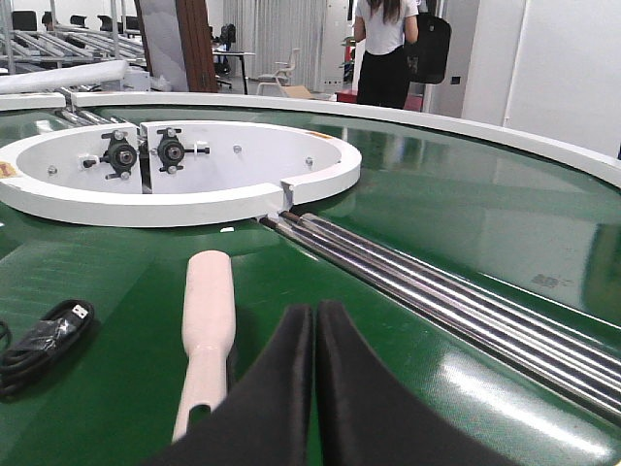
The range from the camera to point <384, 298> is 19 in.
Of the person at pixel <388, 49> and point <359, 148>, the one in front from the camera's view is point <359, 148>.
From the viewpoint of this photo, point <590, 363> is 16 in away.
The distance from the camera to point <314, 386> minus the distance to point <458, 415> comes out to -9 in.
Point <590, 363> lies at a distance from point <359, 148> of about 32 in.
